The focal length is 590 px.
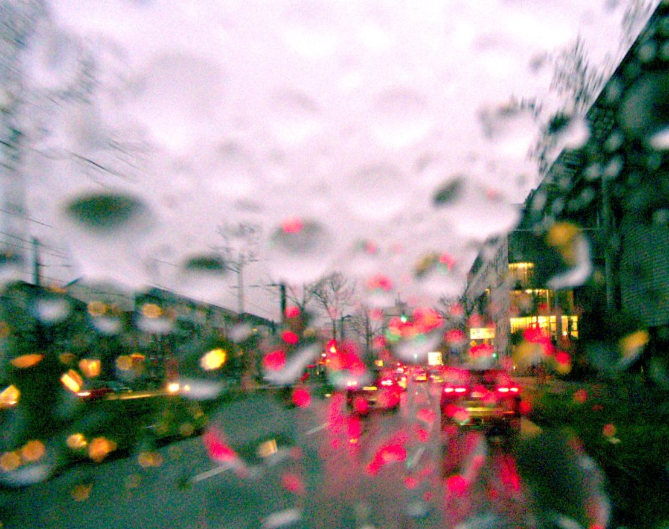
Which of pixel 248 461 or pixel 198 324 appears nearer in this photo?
pixel 248 461

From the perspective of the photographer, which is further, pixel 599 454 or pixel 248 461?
pixel 248 461

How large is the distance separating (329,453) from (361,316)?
39.2m

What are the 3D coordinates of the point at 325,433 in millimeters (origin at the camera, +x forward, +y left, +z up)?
(14400, 198, -4099)

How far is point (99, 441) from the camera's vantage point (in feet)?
43.4

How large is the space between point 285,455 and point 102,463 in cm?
300

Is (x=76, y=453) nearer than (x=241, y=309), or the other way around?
(x=76, y=453)

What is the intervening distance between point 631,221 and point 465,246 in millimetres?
37852

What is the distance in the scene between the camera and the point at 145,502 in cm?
727

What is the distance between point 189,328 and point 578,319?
4648 centimetres

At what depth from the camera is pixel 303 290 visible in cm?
3771

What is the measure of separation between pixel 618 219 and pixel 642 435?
157 inches

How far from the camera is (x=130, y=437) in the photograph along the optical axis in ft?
44.1

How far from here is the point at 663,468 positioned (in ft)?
21.0

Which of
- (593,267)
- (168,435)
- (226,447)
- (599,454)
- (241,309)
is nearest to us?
(599,454)

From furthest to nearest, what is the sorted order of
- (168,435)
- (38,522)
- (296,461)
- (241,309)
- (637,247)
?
(637,247), (241,309), (168,435), (296,461), (38,522)

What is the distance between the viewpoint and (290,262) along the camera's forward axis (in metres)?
37.7

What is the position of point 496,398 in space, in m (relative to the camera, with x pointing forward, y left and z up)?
(11.87, -3.43, -2.77)

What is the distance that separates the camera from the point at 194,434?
587 inches

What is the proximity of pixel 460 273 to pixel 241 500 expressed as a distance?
40281 mm

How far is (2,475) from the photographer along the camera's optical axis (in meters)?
9.25

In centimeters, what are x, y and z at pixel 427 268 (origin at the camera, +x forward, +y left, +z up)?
(4649, -749, -30)

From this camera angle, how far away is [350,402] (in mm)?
20872
